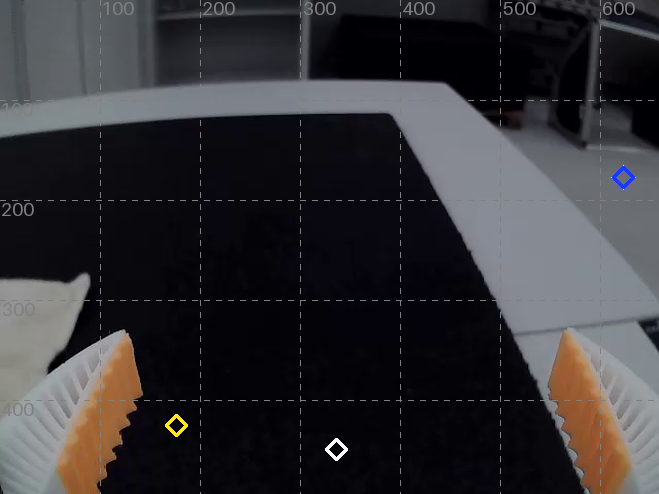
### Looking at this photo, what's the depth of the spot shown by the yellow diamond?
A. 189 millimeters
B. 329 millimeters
B

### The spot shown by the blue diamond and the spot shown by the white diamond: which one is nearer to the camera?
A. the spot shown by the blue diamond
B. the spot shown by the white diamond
B

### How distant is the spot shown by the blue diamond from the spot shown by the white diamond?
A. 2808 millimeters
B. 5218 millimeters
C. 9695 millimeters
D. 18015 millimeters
A

